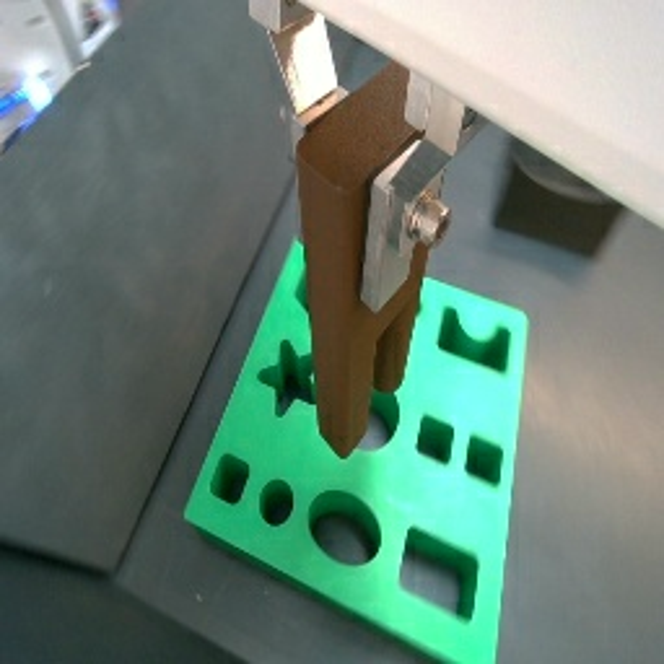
Q: In this image, which is closer: the spot at x=636, y=281 or the spot at x=128, y=299?
A: the spot at x=128, y=299
Q: What's the spatial distance between the spot at x=478, y=211 and the spot at x=473, y=416 (millimeters)?
A: roughly 241 mm
Q: Tell me the distance from the camera to the spot at x=478, y=211. Measure in millimeters.
A: roughly 499 mm
Q: I wonder if the spot at x=473, y=416 is further away from the camera than the spot at x=600, y=232. (yes/no)
A: no
Q: Quick one: depth of the spot at x=395, y=566 (millimeters)?
A: roughly 290 mm
Q: Camera-to-spot at x=149, y=128 range (millimeters)?
A: roughly 389 mm
